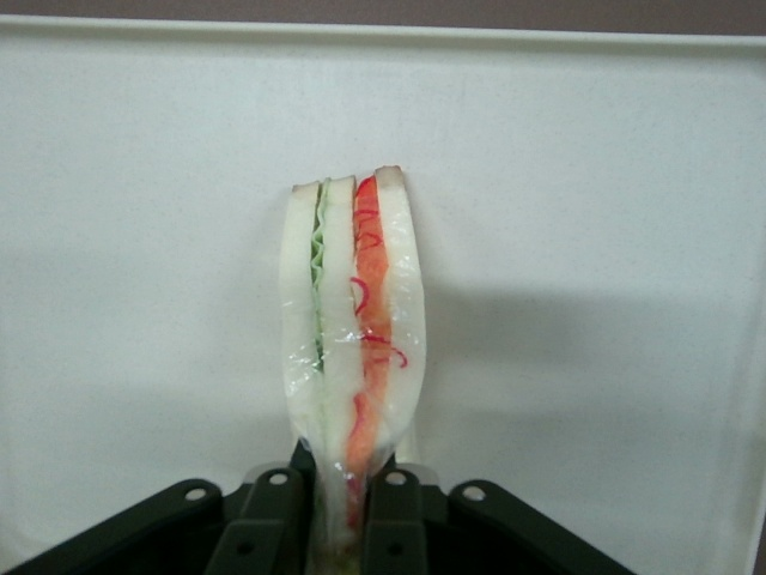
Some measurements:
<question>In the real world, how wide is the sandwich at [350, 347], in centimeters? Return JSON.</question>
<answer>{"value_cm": 4.5}</answer>
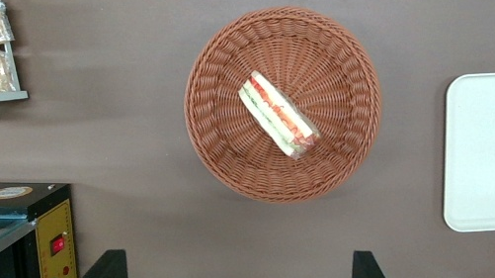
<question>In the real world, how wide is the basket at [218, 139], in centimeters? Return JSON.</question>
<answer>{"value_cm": 29.3}</answer>
